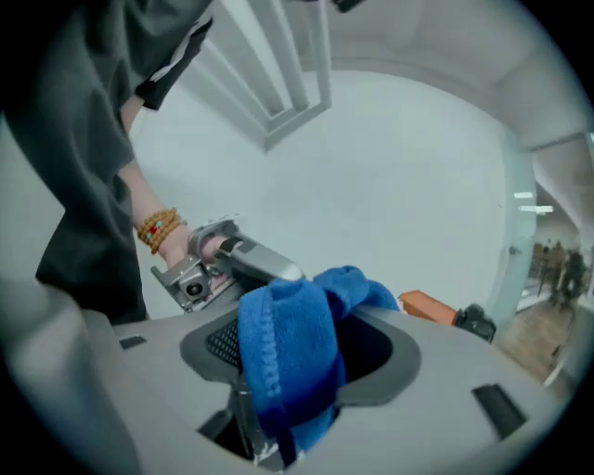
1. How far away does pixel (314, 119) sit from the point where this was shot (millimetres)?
947 mm
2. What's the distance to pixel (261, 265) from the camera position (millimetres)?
123 mm
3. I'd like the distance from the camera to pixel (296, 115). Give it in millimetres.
985 mm
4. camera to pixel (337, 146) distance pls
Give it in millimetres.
912 mm
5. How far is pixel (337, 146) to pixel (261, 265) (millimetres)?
1096 mm
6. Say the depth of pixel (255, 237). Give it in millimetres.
1132 mm
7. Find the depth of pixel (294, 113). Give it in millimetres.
987 mm
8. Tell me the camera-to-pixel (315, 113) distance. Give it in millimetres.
945 mm
